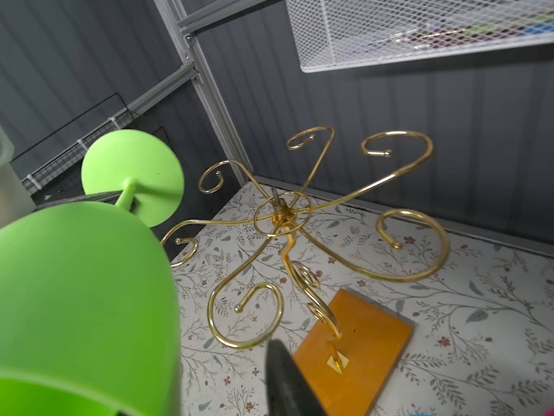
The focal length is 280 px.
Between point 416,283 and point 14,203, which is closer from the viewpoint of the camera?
point 14,203

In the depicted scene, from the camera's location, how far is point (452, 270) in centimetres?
53.5

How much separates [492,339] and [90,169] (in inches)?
21.29

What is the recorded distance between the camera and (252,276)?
0.648 m

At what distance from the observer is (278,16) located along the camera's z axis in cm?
53.3

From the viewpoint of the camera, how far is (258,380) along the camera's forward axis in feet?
1.601

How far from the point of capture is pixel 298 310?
558mm

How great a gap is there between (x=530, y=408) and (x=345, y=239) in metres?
0.325

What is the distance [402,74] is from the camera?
489 mm

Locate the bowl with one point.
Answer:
(33, 299)

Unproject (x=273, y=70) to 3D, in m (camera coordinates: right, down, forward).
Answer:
(-0.013, -0.291, 0.630)

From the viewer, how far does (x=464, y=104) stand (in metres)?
0.472

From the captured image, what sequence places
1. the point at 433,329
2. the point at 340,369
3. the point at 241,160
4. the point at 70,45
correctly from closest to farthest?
the point at 340,369 → the point at 433,329 → the point at 70,45 → the point at 241,160

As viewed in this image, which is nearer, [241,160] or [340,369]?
[340,369]

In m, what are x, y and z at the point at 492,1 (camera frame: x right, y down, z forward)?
(0.201, -0.186, 0.306)

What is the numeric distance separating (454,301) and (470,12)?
0.376 meters

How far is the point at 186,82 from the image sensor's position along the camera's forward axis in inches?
29.20

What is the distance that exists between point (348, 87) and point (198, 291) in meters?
0.529
